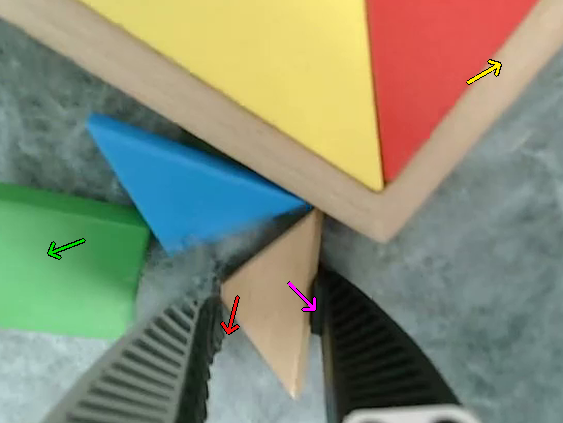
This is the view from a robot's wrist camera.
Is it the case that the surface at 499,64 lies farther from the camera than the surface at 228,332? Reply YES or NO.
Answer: NO
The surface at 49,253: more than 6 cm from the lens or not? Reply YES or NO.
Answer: YES
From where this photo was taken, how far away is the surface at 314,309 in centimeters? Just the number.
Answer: 10.8
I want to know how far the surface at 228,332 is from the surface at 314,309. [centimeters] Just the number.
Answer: 2.8
